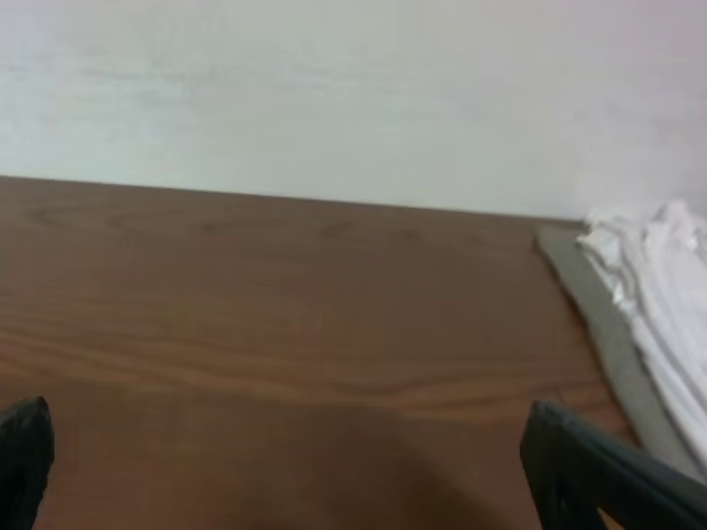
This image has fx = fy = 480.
> Horizontal alignment with the T-shirt at (688, 324) requires moving which way, left or right? Return JSON.
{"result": "right"}
> Project the fingertip-to-T-shirt at (688, 324) vector onto the approach axis: how long is it in centimetres? Roughly is fine. Return JSON.
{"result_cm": 26}
